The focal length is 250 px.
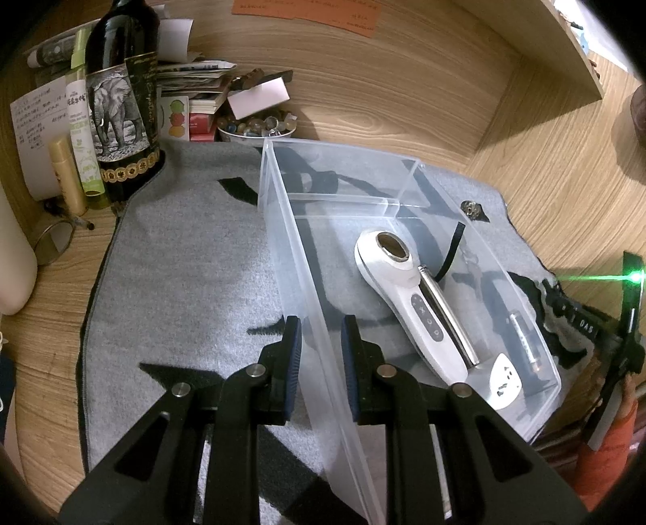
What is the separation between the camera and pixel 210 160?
243 mm

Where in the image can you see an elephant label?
(121,101)

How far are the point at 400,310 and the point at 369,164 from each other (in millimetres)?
138

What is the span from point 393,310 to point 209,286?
0.457 ft

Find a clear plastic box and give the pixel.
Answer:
(283, 226)

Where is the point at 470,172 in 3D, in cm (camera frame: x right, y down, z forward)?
(33.9, -20.3, 47.0)

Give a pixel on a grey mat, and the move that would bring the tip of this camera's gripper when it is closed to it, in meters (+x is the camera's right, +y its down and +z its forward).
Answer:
(182, 250), offset (-0.116, -0.043, 0.052)

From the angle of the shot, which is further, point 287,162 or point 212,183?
point 212,183

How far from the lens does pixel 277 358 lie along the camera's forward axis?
8.4 centimetres

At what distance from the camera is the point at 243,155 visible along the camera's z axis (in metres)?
0.257

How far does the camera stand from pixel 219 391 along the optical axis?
69 mm

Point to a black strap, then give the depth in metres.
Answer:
[452, 250], 0.194 metres

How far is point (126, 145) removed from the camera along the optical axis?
5.68 inches

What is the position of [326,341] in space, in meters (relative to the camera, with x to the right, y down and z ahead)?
(0.001, 0.030, 0.089)

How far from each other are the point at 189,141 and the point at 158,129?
4.4cm

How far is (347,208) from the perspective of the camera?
10.17 inches

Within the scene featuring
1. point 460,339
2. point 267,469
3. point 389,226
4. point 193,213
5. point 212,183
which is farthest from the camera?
point 389,226

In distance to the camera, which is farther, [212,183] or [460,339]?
[212,183]

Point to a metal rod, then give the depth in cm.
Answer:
(448,319), 18.6 cm

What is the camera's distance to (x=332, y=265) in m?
0.212

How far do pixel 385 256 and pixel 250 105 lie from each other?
240 mm

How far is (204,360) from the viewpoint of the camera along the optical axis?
0.443 ft
